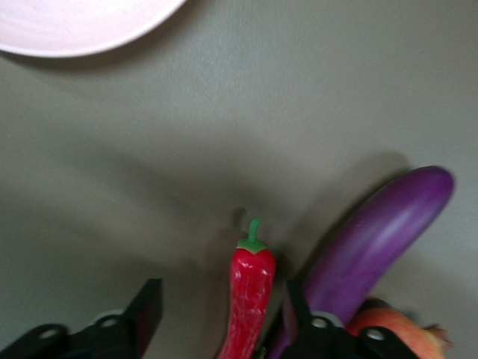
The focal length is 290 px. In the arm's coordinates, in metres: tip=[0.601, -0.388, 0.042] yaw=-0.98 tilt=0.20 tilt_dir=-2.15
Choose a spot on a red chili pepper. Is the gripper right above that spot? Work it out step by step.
Red chili pepper: pixel (252, 263)
Spot straight below the gripper: (221, 248)
Offset right in the image ≈ 0.021 m
Offset up in the image ≈ -0.002 m
Image right, in the arm's axes = (cos(yaw), sin(yaw)) = (cos(-0.98), sin(-0.98)) = (0.557, -0.830)
Image up, in the arm's axes = (-sin(yaw), cos(yaw)) = (0.830, 0.557)
Move = offset right * image right + offset up * image up = 0.021 * (0.557, -0.830) + (-0.002) * (0.830, 0.557) = (0.010, -0.019) m
New position = tip + move = (0.601, -0.388) + (0.010, -0.019) = (0.611, -0.407) m
Length of the move = sqrt(0.010^2 + (-0.019)^2) = 0.021 m
Lined up (within 0.02 m)? 0.021 >= 0.02, so no
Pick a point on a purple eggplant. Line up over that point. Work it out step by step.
Purple eggplant: pixel (393, 217)
Spot straight below the gripper: (221, 248)
Offset right in the image ≈ 0.114 m
Offset up in the image ≈ 0.030 m
Image right, in the arm's axes = (cos(yaw), sin(yaw)) = (cos(-0.98), sin(-0.98)) = (0.557, -0.830)
Image up, in the arm's axes = (-sin(yaw), cos(yaw)) = (0.830, 0.557)
Move = offset right * image right + offset up * image up = 0.114 * (0.557, -0.830) + 0.030 * (0.830, 0.557) = (0.088, -0.078) m
New position = tip + move = (0.601, -0.388) + (0.088, -0.078) = (0.689, -0.466) m
Length of the move = sqrt(0.088^2 + (-0.078)^2) = 0.118 m
Lined up before the move (within 0.02 m)? 0.118 >= 0.02, so no
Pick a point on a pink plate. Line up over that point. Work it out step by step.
Pink plate: pixel (37, 28)
Spot straight below the gripper: (221, 248)
Offset right in the image ≈ -0.095 m
Offset up in the image ≈ 0.146 m
Image right, in the arm's axes = (cos(yaw), sin(yaw)) = (cos(-0.98), sin(-0.98)) = (0.557, -0.830)
Image up, in the arm's axes = (-sin(yaw), cos(yaw)) = (0.830, 0.557)
Move = offset right * image right + offset up * image up = -0.095 * (0.557, -0.830) + 0.146 * (0.830, 0.557) = (0.068, 0.160) m
New position = tip + move = (0.601, -0.388) + (0.068, 0.160) = (0.669, -0.228) m
Length of the move = sqrt(0.068^2 + 0.160^2) = 0.174 m
Lined up before the move (within 0.02 m)? 0.174 >= 0.02, so no
